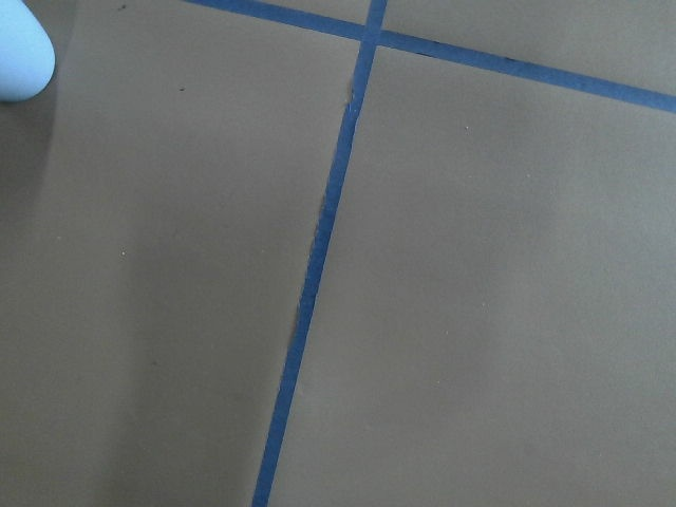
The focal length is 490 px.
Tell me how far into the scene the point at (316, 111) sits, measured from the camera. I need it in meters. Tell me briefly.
Close to 0.31 metres.

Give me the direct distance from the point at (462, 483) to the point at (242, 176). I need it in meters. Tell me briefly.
Somewhere around 0.24 metres.

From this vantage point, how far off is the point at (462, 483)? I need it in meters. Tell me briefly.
0.32 metres, roughly.

